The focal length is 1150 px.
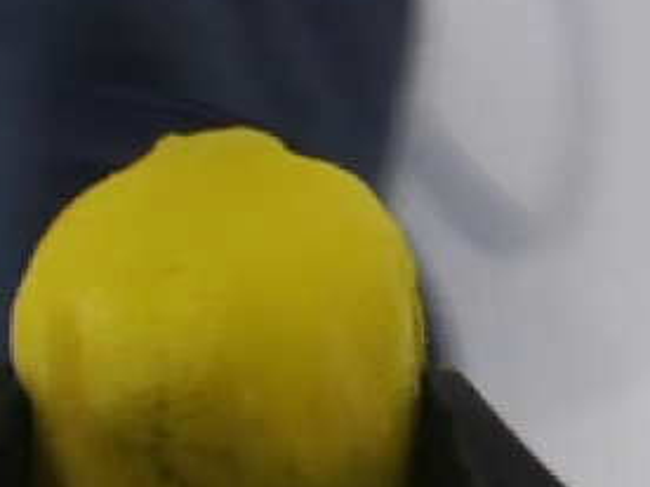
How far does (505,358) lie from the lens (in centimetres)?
36.6

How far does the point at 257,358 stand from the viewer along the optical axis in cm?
10.5

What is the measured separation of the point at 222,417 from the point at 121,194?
2.6 centimetres

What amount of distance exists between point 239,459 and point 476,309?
271mm

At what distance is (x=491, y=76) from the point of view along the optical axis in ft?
1.21

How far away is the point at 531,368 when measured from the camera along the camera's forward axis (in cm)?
36.2

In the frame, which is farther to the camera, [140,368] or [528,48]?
[528,48]

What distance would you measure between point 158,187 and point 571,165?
0.851 ft

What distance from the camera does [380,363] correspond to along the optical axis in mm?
110

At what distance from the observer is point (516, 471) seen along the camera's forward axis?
0.10 m

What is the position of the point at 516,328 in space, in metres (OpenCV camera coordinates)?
(0.059, 0.026, 0.364)

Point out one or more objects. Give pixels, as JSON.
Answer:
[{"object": "bag", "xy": [62, 111]}]

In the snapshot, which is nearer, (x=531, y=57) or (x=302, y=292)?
(x=302, y=292)

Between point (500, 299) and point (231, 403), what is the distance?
0.884 feet

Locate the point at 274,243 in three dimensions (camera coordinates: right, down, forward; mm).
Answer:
(-5, 0, 110)

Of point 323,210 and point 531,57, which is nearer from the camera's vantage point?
point 323,210

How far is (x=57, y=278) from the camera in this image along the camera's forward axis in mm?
109

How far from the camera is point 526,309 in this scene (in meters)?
0.36
